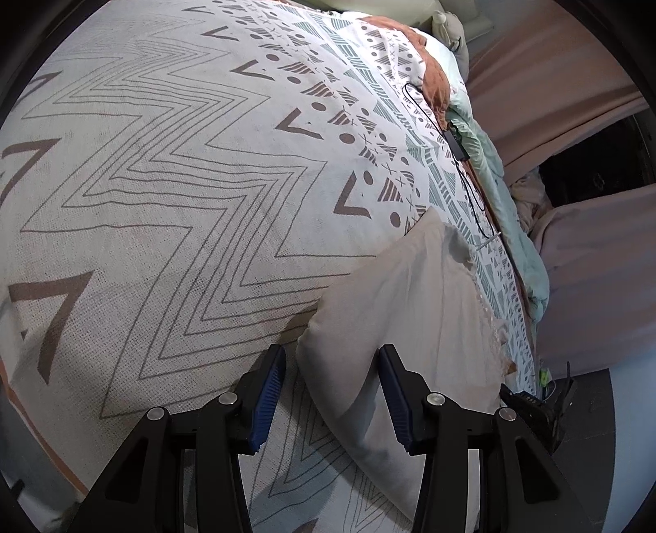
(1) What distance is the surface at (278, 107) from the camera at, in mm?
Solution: 165 mm
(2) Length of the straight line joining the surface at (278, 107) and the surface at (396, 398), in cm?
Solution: 21.3 cm
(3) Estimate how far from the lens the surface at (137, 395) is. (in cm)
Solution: 6.7 cm
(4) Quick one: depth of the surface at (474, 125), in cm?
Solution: 85.4 cm
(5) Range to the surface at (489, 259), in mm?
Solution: 554 mm
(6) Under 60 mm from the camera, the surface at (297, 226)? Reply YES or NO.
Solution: NO
